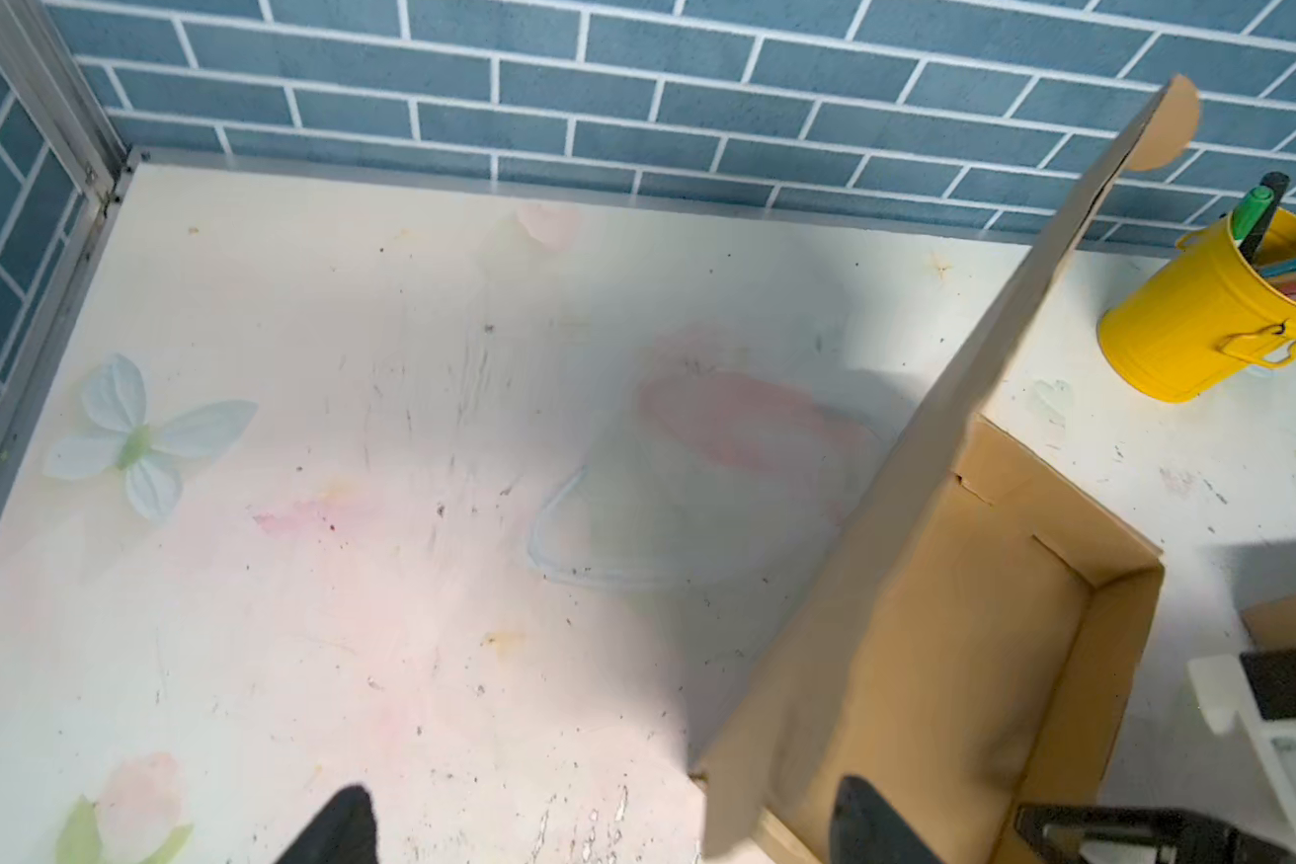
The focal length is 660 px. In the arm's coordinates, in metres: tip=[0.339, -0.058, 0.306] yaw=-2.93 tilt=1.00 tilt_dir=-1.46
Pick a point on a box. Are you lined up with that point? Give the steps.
Box: pixel (948, 668)
Going straight down, the gripper lands at: (502, 832)
Gap right in the picture ≈ 0.276 m
Gap up in the picture ≈ 0.081 m
Picture right, in the arm's axes = (cos(yaw), sin(yaw)) = (cos(-2.93), sin(-2.93)) = (-0.978, -0.210)
Picture up, in the arm's axes = (-sin(yaw), cos(yaw)) = (0.210, -0.978)
Move = gap right × picture right + gap up × picture up = 0.276 × (-0.978, -0.210) + 0.081 × (0.210, -0.978) = (-0.253, -0.137) m
Goal = tip + move = (0.339, -0.058) + (-0.253, -0.137) = (0.086, -0.195) m
Length of the move = √((-0.253)² + (-0.137)²) = 0.288 m
Lined up (within 0.02 m)? 0.288 ≥ 0.02, so no
